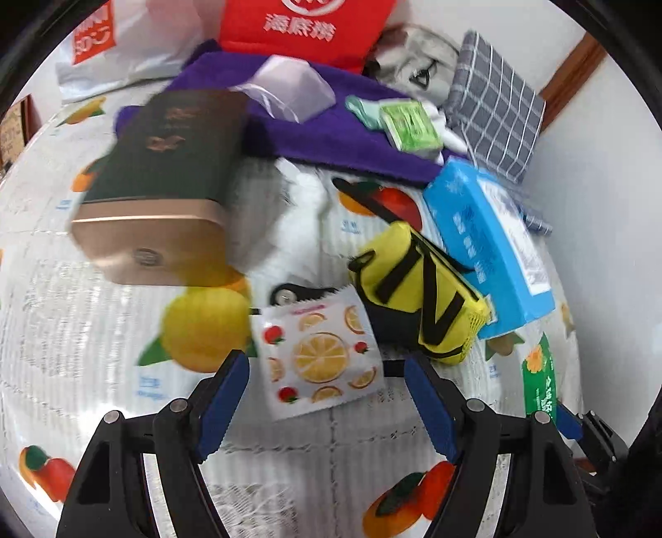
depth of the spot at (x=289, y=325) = 138 millimetres
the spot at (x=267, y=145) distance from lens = 174 millimetres
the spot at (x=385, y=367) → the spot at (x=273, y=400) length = 63 millimetres
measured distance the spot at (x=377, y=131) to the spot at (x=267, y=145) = 156 millimetres
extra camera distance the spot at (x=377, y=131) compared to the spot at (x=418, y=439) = 124 millimetres
